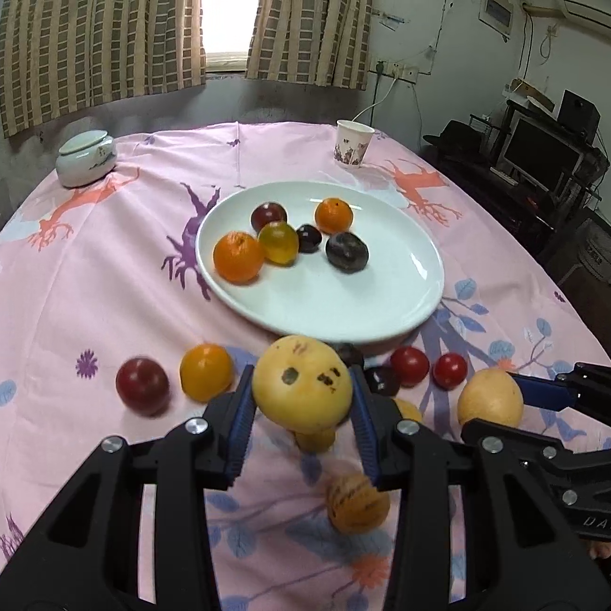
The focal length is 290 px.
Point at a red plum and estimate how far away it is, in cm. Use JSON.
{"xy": [143, 386], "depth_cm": 16.3}
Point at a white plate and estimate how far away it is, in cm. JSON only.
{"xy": [330, 315], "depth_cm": 25.3}
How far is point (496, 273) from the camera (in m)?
0.325
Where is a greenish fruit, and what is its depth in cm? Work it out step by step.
Location: (279, 242)
Opposite edges: (278, 222), (278, 265)
Span in the image = 265 - 222 = 43 px
Physical span ≈ 4.3 cm
Distance from the camera = focal length × physical span / span in the image = 290 × 4.3 / 43 = 29.0 cm
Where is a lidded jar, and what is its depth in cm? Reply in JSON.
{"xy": [85, 158], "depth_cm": 37.2}
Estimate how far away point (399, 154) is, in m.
0.574
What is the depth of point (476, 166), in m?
0.958
